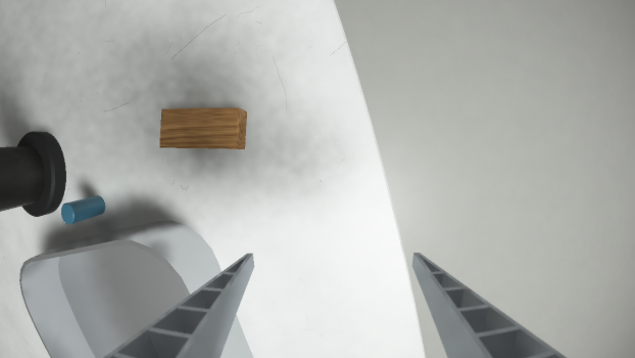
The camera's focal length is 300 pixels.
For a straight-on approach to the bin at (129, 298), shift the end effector 20.2 cm left and 9.5 cm down.
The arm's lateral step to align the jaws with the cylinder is 21.3 cm left.
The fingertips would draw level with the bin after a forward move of 7.7 cm.
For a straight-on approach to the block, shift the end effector 9.4 cm left and 6.1 cm up.
